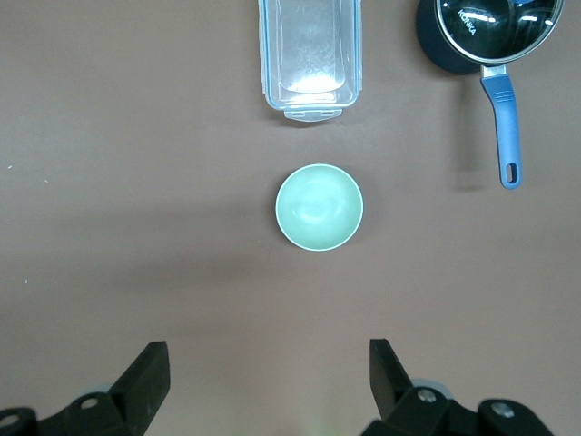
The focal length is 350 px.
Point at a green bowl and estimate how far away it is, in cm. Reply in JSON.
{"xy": [320, 200], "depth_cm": 58.1}
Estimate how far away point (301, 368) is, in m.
0.64
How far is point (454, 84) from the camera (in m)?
0.57
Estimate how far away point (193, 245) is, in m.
0.59
